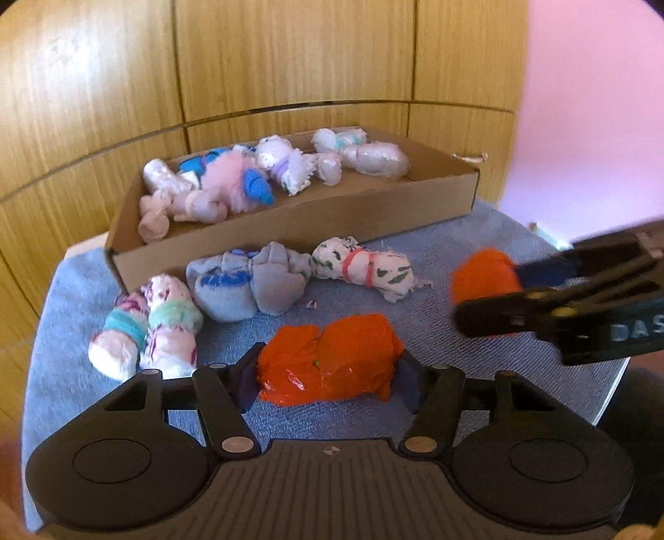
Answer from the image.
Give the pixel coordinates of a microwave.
no microwave in view

Locate the shallow cardboard box with one point.
column 299, row 218

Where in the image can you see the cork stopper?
not visible

Give the pixel coordinates of the blue-carpeted tabletop.
column 457, row 233

